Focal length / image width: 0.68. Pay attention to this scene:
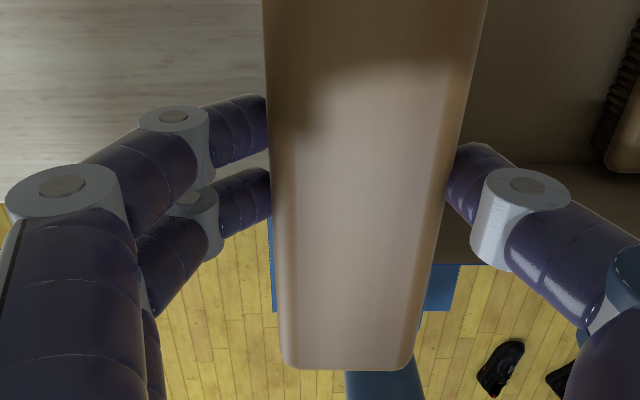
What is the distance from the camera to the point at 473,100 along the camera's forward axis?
12.01 inches

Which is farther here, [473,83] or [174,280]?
[473,83]

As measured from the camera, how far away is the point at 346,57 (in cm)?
9.6

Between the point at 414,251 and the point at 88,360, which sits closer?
the point at 88,360

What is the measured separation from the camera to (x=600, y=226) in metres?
0.09

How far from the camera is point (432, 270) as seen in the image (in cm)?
120.4

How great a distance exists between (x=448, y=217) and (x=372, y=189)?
0.17 m

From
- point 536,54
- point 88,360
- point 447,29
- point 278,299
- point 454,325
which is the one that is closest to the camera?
point 88,360

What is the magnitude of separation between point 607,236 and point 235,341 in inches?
66.77

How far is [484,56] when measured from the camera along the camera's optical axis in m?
0.29

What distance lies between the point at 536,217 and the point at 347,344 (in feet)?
0.27

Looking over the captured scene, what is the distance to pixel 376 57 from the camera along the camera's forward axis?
96 mm

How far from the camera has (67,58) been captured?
11.27 inches

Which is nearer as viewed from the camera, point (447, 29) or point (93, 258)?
point (93, 258)

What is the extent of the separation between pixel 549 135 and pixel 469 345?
5.130 ft

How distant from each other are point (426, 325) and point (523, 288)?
0.37 m

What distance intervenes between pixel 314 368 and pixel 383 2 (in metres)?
0.12

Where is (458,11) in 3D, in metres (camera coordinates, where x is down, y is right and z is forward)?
(-0.039, 0.029, 0.090)

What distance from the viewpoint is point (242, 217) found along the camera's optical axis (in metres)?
0.12

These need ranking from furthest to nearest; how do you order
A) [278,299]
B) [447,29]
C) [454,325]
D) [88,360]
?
[454,325], [278,299], [447,29], [88,360]

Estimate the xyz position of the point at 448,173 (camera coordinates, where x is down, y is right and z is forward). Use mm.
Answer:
(-7, 34, 115)

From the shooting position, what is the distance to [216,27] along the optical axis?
0.912ft

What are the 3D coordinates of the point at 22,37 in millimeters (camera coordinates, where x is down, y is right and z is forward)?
(-103, -189, 278)
